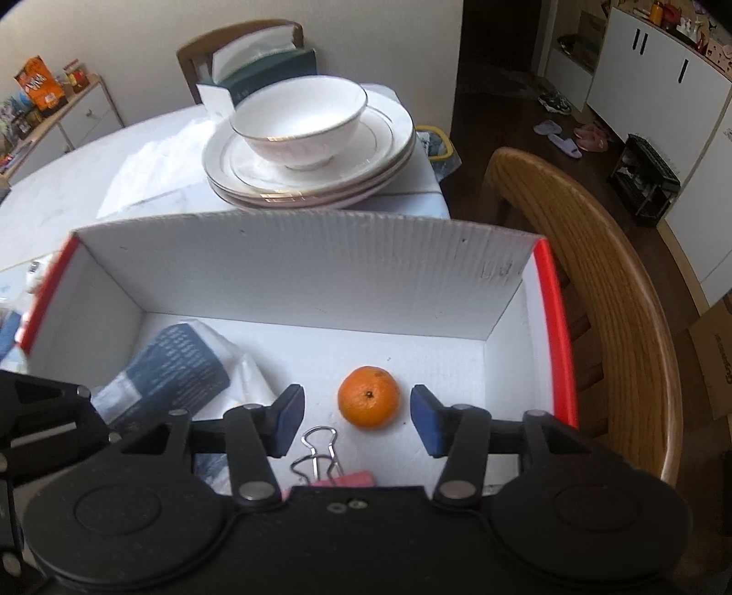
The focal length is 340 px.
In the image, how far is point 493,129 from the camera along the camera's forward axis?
1.628 meters

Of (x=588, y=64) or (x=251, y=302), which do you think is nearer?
(x=251, y=302)

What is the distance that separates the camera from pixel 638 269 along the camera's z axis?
0.213 m

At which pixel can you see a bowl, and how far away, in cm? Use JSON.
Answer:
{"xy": [300, 121], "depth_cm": 27.7}

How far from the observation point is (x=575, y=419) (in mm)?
97

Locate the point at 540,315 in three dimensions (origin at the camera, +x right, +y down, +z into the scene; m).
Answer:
(0.077, 0.001, 0.129)

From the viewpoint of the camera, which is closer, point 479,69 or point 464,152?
point 464,152

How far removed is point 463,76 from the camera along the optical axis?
1955mm

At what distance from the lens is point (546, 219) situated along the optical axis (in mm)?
307

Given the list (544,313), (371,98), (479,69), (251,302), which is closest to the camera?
(544,313)

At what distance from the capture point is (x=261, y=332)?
240 mm

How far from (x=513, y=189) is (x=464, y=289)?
0.232 metres

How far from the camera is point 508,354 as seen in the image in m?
0.172

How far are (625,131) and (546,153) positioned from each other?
0.594 m

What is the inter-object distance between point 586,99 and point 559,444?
2.596 metres

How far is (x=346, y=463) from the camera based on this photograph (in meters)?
0.194

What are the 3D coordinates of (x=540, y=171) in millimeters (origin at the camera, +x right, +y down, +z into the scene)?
(187, -145, 292)

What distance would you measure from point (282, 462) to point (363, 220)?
151 mm
